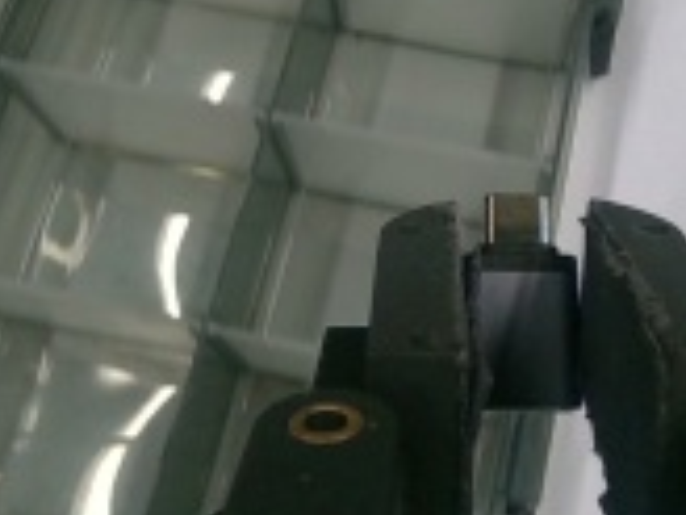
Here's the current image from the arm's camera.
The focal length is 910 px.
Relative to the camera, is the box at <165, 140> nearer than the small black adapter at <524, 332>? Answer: No
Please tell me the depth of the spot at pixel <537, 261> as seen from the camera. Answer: 0.090 meters
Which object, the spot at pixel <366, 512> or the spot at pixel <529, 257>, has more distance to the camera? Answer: The spot at pixel <529, 257>
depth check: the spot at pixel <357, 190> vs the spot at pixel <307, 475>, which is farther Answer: The spot at pixel <357, 190>
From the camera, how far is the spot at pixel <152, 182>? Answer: 0.245 meters
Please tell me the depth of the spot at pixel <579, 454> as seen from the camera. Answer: 0.215 meters
